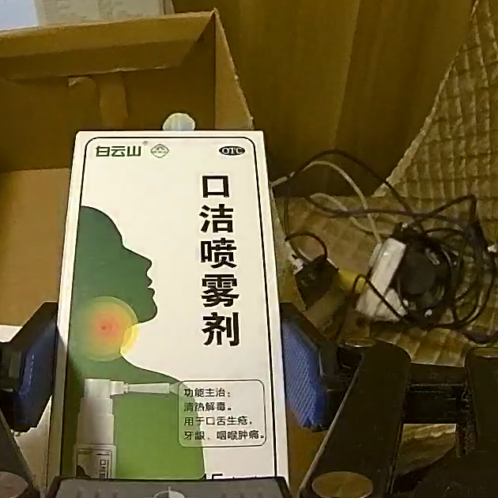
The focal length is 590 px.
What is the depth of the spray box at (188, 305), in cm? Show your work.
True size ≈ 5.0 cm
Edge pixels: (59, 305), (277, 305)
Size in pixels = 277 − 59 = 218 px
Distance from the camera = focal length × true size ÷ size in pixels = 590 × 5.0 ÷ 218 = 13.5 cm
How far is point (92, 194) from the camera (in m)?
0.15
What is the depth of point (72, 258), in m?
0.14
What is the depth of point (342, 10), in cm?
79.6
